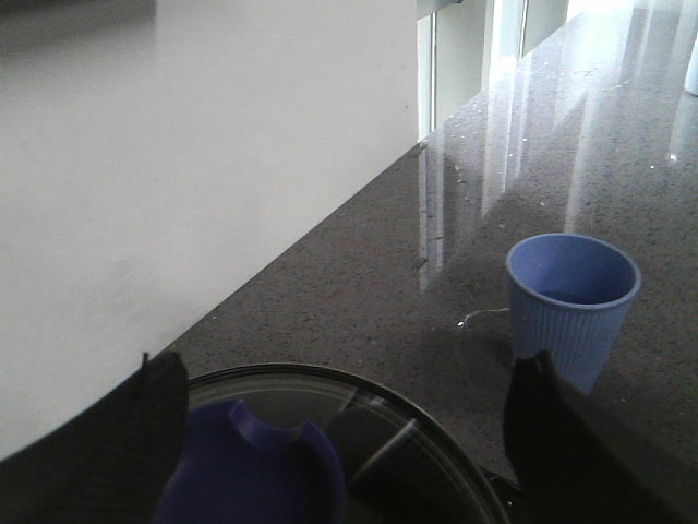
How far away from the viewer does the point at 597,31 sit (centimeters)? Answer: 122.1 cm.
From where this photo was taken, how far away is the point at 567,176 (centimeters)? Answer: 68.2 cm.
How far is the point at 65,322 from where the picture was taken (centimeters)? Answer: 38.4 cm.
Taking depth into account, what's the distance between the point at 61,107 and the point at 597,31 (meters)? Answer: 1.212 m.
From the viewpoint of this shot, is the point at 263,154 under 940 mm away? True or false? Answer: True.
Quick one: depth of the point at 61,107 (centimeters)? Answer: 34.1 cm.
